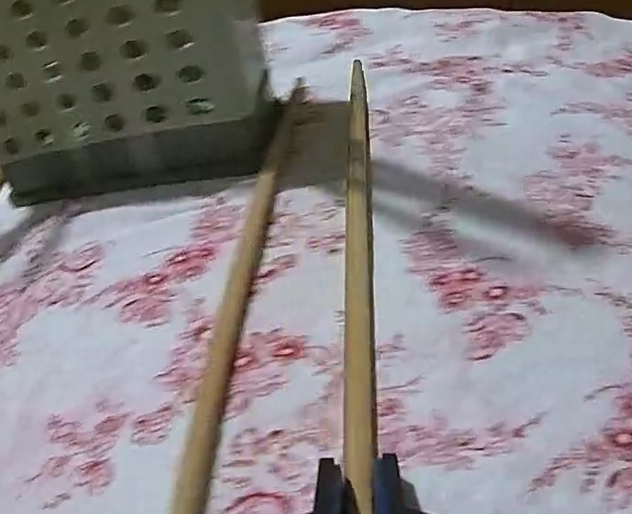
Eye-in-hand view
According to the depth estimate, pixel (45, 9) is 6.9 inches from the camera.
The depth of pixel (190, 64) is 7.7 inches.
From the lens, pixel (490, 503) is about 4.6 inches away.
